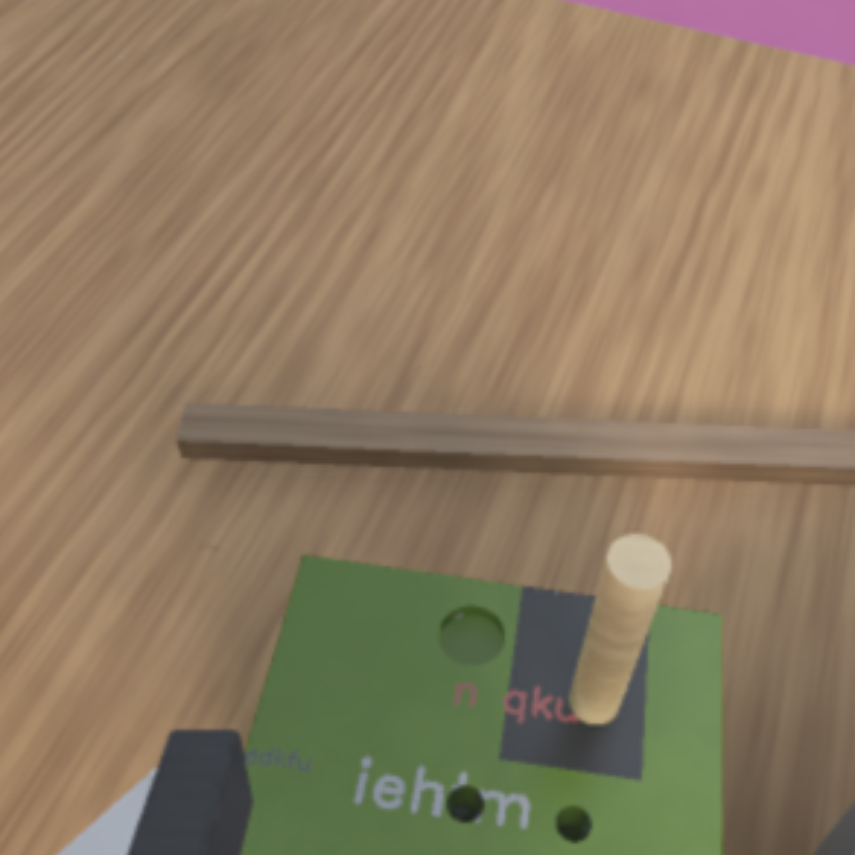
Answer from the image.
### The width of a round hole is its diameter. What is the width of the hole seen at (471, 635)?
1.2cm

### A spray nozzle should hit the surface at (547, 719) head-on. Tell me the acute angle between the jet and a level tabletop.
90 degrees

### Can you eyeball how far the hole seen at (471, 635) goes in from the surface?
0.4cm

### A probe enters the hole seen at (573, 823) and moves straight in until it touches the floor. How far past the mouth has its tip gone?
1.1cm

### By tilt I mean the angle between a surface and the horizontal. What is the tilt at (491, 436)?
0 degrees

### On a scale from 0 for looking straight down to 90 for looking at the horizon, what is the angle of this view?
39 degrees

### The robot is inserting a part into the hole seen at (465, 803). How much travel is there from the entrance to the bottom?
1.1cm

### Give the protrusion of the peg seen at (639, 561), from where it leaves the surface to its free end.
4.7cm

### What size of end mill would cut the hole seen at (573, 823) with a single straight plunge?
0.6cm

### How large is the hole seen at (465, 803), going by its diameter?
0.6cm

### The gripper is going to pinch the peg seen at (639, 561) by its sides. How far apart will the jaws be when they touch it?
0.9cm

